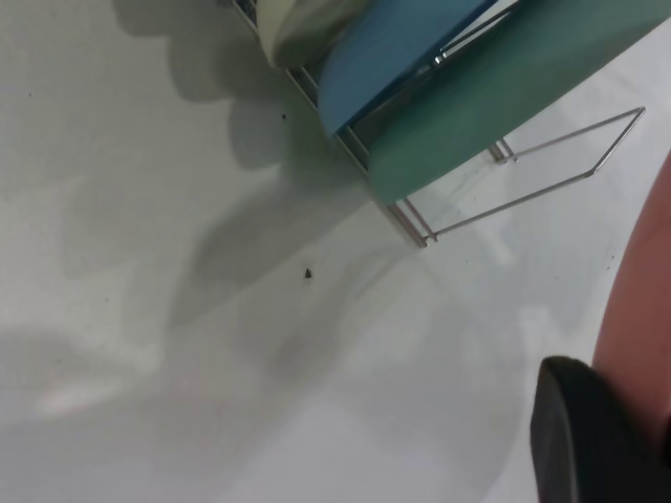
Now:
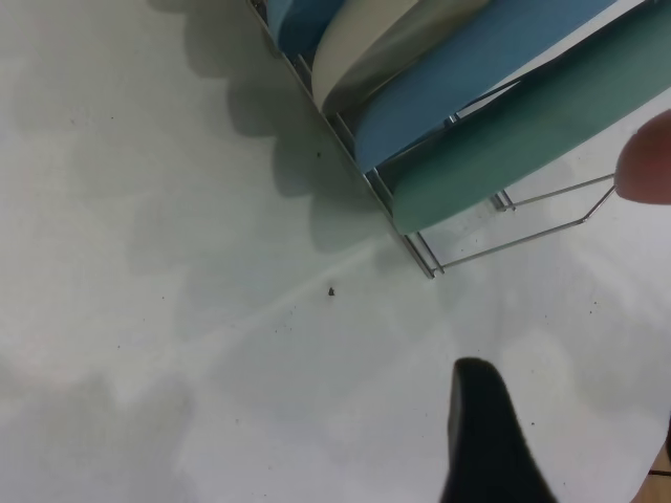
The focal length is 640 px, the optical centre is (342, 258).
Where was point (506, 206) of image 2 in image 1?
[507, 158]
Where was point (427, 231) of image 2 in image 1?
[415, 195]
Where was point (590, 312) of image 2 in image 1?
[607, 270]
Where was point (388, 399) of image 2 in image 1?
[381, 387]
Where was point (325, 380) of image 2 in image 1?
[306, 373]
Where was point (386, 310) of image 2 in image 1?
[373, 288]
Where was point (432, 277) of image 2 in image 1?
[424, 246]
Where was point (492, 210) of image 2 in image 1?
[490, 162]
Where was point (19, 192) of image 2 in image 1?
out of view
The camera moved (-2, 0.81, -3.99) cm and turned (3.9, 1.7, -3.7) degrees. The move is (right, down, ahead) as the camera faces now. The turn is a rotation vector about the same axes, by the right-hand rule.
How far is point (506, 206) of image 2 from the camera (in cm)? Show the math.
Match in image 1: (507, 158)
Lens distortion: small
With the camera's turn undone = (507, 158) rotated by (-3.9, -1.7, 3.7) degrees = (490, 213)
Parallax in x = 490 − 506 = -16 px
Pixels from centre = 490 − 342 = 148 px
Depth = (focal length × move right − pixels from centre × move ahead) ÷ parallax = (640 × (-2) − 148 × (-3.99)) ÷ (-16) = (-1280 − (-590.52)) ÷ (-16) = -689.48 ÷ (-16) = 43.1 cm
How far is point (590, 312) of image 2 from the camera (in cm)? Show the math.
Match in image 1: (607, 270)
Lens distortion: small
With the camera's turn undone = (607, 270) rotated by (-3.9, -1.7, 3.7) degrees = (583, 330)
Parallax in y = 330 − 312 = 18 px
Pixels from centre = 330 − 258 = 72 px
Depth = (focal length × move down − pixels from centre × move ahead) ÷ parallax = (640 × 0.81 − 72 × (-3.99)) ÷ 18 = (518.4 − (-287.28)) ÷ 18 = 805.68 ÷ 18 = 44.8 cm
